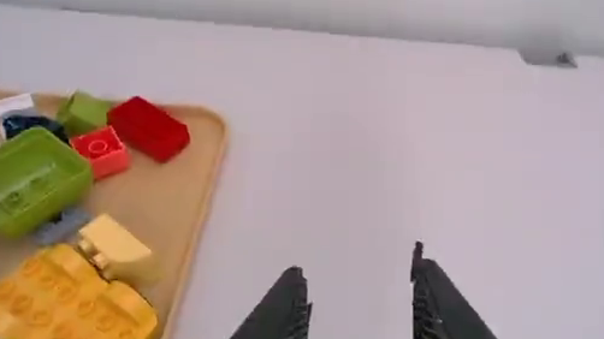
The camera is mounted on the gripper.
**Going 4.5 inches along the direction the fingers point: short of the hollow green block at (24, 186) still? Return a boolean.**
True

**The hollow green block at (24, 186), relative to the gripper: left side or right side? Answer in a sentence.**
Relative to the end effector, the hollow green block at (24, 186) falls on the left.

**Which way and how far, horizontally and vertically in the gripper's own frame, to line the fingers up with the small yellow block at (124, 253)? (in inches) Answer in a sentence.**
The gripper should go 5.7 inches to the left and 5.1 inches down.

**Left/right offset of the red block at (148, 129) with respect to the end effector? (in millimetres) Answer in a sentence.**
Measured sideways from the fingers, the position of the red block at (148, 129) is 172 millimetres to the left.

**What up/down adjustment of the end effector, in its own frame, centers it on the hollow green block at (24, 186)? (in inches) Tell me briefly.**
Move 4.1 inches down.

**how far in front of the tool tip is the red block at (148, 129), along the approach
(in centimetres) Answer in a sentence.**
Looking down the gripper's axis, the fingertips are behind the red block at (148, 129) by 26.8 centimetres.

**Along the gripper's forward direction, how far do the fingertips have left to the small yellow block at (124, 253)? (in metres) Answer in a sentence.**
The small yellow block at (124, 253) lies ahead of the gripper tips, along the gripper axis, by 0.152 metres.

